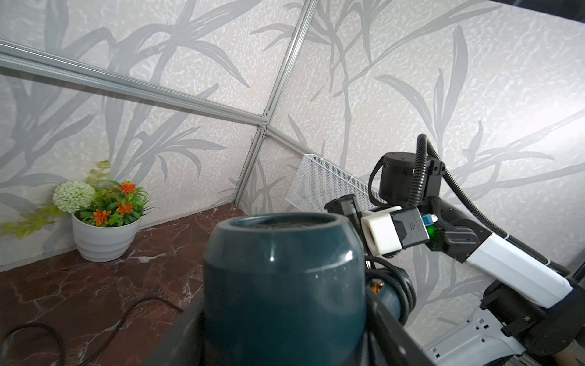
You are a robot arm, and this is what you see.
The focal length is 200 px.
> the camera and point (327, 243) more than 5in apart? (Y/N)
N
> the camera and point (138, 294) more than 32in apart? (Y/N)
N
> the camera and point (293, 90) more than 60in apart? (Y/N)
N
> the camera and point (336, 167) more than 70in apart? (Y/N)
N
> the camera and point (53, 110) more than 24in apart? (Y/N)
N
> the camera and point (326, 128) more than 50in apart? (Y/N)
N
